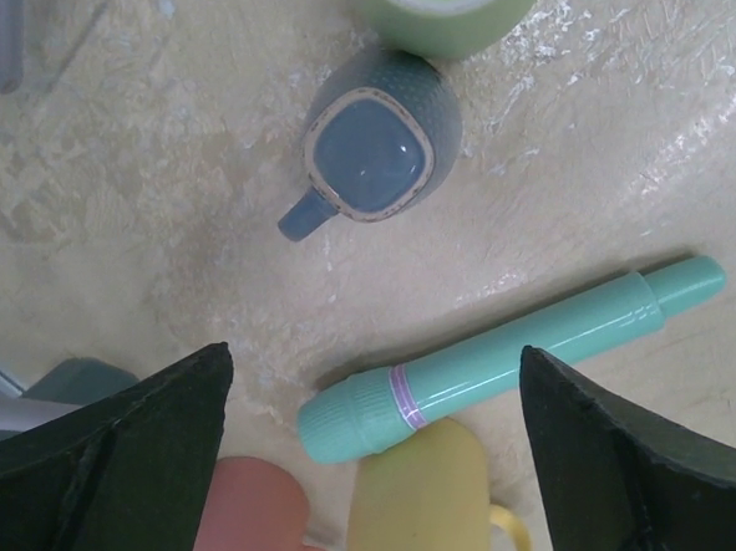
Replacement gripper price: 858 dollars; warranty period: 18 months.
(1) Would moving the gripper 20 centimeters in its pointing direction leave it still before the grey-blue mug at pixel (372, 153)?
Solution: No
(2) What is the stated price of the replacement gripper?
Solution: The stated price of the replacement gripper is 858 dollars.
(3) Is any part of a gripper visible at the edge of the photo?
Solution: Yes, it is.
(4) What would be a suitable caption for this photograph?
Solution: Mugs and a marker-like object beneath a gripper
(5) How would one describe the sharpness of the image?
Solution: Somewhat soft and grainy.
